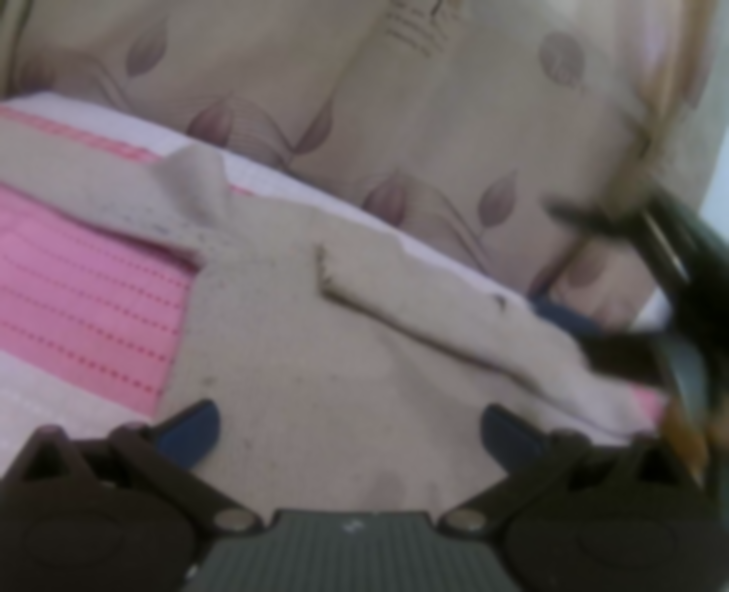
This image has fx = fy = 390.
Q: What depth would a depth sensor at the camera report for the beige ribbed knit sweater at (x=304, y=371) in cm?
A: 19.5
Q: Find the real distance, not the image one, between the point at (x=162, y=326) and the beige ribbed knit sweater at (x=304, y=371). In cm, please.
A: 7.6
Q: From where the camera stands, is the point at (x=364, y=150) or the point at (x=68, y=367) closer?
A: point at (x=68, y=367)
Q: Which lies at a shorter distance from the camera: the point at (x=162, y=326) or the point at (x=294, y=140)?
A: point at (x=162, y=326)
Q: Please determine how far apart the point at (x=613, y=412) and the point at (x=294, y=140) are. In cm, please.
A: 48.5
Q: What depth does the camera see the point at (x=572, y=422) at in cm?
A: 30.0
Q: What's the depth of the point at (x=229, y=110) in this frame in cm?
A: 43.6
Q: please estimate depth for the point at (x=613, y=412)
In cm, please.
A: 34.8
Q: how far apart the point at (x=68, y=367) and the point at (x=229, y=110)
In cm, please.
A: 40.6
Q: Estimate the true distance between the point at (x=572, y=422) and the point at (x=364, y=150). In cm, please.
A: 37.8
